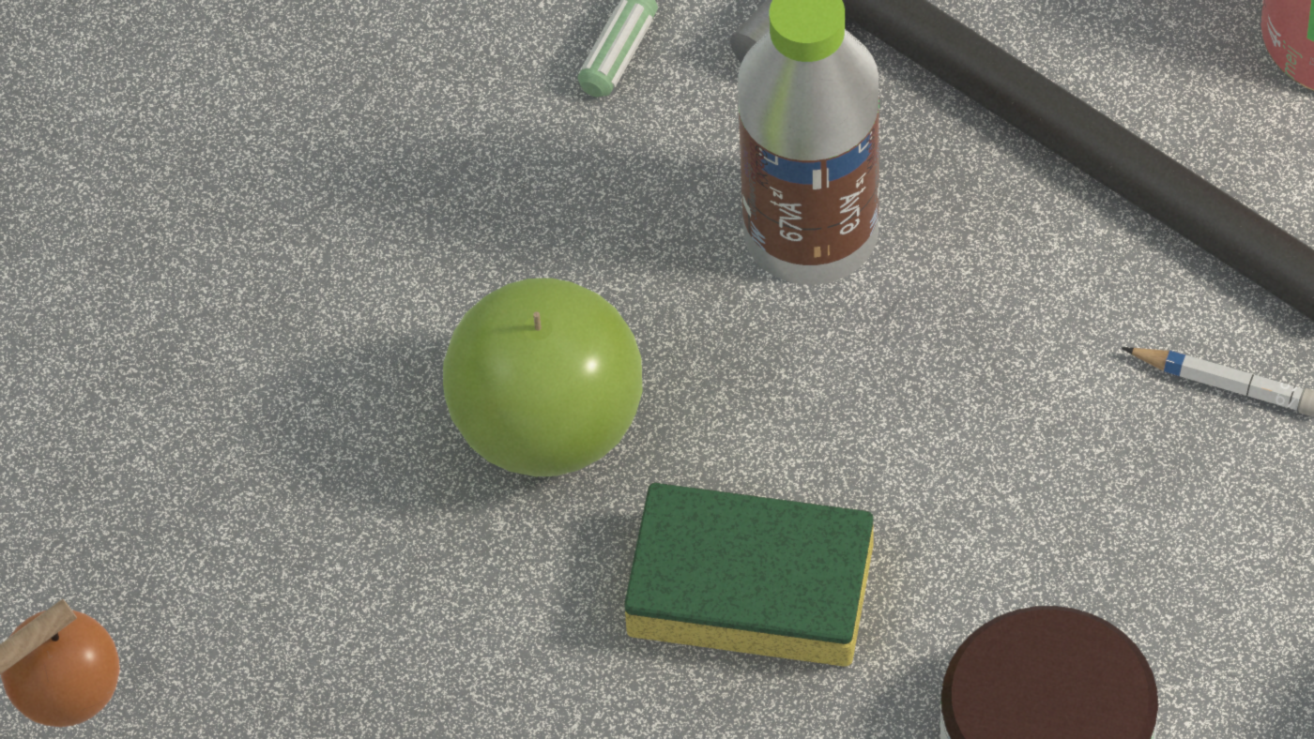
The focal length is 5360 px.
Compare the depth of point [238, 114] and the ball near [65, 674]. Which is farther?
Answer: point [238, 114]
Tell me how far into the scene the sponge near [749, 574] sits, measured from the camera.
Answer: 2.14 m
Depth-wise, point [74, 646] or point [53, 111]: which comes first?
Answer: point [74, 646]
